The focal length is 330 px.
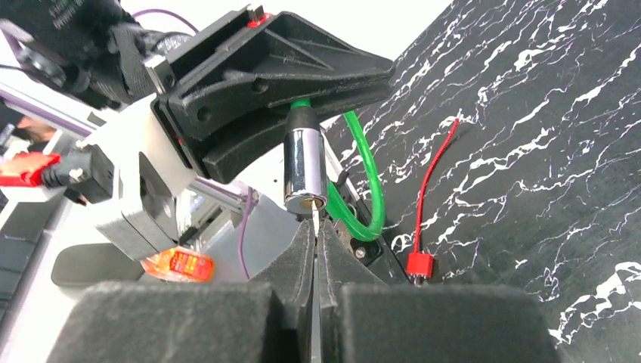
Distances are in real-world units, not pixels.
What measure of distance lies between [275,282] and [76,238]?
283.4 centimetres

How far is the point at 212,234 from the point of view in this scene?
957mm

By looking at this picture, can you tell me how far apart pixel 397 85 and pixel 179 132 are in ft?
1.99

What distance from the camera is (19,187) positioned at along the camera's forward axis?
0.13m

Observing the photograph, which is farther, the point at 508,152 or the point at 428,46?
the point at 428,46

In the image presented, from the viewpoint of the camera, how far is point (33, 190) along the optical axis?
0.13 meters

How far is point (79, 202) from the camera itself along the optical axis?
14.3 cm

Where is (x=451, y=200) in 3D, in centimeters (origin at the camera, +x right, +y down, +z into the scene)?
(19.8, 2.3, 49.6)

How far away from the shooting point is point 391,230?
1.789ft

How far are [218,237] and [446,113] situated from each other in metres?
0.68

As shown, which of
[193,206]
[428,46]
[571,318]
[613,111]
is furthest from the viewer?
[193,206]

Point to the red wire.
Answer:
[425, 181]

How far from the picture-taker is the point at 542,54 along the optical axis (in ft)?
1.64

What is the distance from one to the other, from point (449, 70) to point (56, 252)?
2.58 meters

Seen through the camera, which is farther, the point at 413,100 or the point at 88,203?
the point at 413,100

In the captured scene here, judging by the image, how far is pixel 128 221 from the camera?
146 millimetres

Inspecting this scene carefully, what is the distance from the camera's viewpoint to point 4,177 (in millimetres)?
132

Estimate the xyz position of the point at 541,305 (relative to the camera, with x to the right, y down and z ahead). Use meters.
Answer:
(0.249, 0.137, 0.366)
